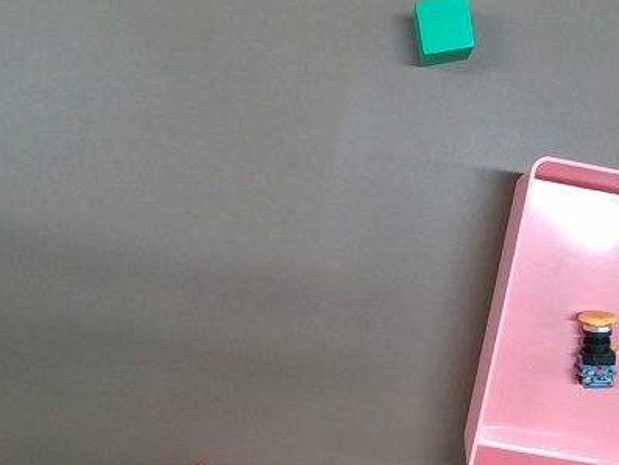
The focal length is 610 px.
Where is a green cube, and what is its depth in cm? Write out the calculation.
Pixel: (445, 36)
Edges: (417, 32), (471, 25)
Span in the image = sqrt((471 - 417)**2 + (32 - 25)**2) = 54 px
True span ~ 5.1 cm
Depth = focal length * true span / span in the image = 610 * 5.1 / 54 = 57.6 cm
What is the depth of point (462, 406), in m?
0.68
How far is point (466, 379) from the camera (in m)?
0.67
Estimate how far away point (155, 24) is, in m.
0.61
